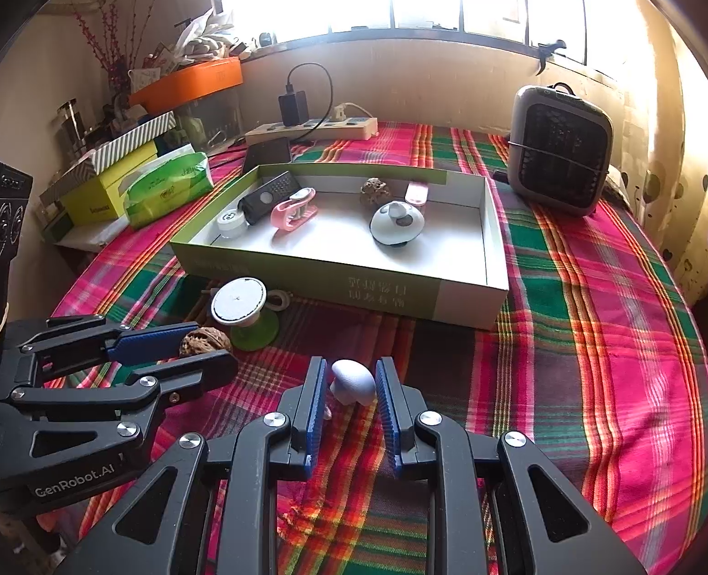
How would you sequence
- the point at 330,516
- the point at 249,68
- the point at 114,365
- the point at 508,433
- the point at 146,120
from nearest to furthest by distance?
the point at 508,433
the point at 330,516
the point at 114,365
the point at 146,120
the point at 249,68

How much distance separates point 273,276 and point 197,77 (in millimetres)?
526

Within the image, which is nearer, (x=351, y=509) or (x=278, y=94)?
(x=351, y=509)

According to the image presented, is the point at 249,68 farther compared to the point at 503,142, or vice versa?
the point at 249,68

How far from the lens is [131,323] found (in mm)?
182

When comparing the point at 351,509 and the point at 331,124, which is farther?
the point at 331,124

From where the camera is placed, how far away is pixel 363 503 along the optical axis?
0.097 m

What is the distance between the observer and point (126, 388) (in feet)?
0.239

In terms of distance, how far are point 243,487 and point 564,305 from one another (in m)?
0.213

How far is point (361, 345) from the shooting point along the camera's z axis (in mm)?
157

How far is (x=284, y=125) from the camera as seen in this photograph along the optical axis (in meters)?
0.465

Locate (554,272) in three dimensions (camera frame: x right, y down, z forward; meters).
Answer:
(0.160, -0.013, 0.182)

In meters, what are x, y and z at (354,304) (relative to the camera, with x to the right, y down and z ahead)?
(0.000, 0.010, 0.173)

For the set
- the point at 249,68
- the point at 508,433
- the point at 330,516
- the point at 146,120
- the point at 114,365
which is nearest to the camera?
the point at 508,433

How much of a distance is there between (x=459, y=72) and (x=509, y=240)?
445mm

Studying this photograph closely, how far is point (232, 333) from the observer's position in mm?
165

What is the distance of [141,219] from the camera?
0.948 feet

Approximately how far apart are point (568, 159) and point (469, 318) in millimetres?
219

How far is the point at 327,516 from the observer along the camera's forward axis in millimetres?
92

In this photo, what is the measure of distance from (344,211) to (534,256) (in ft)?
0.573

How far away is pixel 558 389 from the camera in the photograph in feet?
0.400

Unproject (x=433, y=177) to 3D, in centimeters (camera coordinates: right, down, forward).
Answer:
(7.4, -10.2, 24.0)

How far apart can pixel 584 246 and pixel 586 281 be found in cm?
5.8
